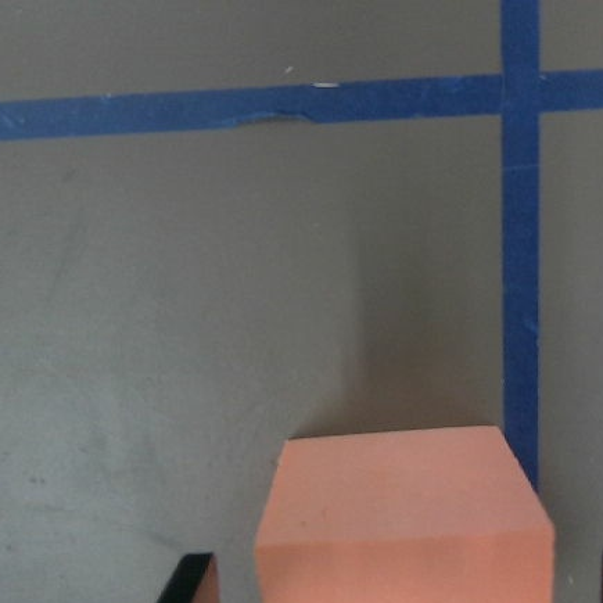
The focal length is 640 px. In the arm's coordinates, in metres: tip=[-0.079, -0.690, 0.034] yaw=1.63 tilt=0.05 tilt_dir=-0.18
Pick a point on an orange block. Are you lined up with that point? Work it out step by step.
Orange block: at (405, 541)
Spot straight below the gripper: (405, 566)
Offset right in the picture ≈ -0.001 m
Offset up in the picture ≈ 0.020 m
Picture right, in the arm's axes = (cos(yaw), sin(yaw)) = (cos(1.63), sin(1.63)) = (-0.059, 0.998)
Picture up, in the arm's axes = (-sin(yaw), cos(yaw)) = (-0.998, -0.059)
Move = offset right × picture right + offset up × picture up = -0.001 × (-0.059, 0.998) + 0.020 × (-0.998, -0.059) = (-0.020, -0.002) m
New position = tip + move = (-0.079, -0.690) + (-0.020, -0.002) = (-0.099, -0.692) m
Distance to move = √((-0.020)² + (-0.002)²) = 0.02010 m
Lined up (within 0.02 m)? 0.02010 ≥ 0.02, so no
